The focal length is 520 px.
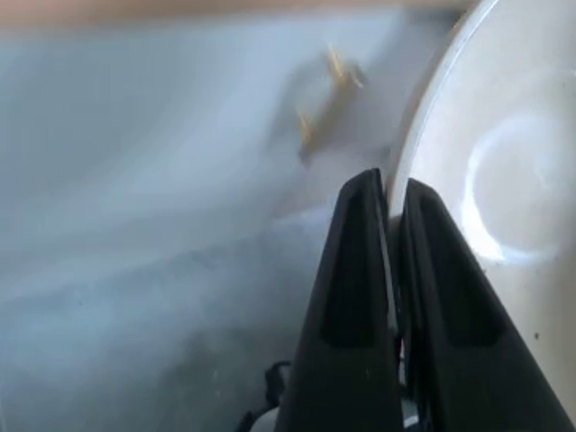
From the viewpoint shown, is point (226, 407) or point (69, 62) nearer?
point (69, 62)

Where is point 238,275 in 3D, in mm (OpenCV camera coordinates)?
(-84, 106, 936)

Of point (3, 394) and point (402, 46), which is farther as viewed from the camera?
point (3, 394)

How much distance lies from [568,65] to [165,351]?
838 millimetres

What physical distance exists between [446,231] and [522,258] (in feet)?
0.266

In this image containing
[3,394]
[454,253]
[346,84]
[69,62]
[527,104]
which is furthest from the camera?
[3,394]

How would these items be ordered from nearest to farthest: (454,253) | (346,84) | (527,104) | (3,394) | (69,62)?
1. (454,253)
2. (527,104)
3. (69,62)
4. (346,84)
5. (3,394)

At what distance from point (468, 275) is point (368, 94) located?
298 mm

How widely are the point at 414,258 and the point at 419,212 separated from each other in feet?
0.037

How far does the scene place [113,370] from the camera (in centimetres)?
86.3

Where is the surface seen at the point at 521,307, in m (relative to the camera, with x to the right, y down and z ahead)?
(0.074, 0.029, 0.158)

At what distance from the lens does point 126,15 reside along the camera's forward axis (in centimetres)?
18.4

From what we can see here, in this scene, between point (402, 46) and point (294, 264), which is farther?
point (294, 264)

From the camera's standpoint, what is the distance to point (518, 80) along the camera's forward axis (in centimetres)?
14.2

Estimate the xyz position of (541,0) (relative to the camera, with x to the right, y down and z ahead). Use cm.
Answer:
(6.4, -5.4, 12.3)

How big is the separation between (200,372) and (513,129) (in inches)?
32.42

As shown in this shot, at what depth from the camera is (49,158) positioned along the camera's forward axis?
0.322 m

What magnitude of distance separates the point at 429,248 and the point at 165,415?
86.9cm

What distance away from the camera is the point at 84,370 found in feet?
2.803

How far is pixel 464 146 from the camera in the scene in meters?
0.146

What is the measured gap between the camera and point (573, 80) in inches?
5.75

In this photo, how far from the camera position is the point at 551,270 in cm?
16.0

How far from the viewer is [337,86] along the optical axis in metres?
0.334
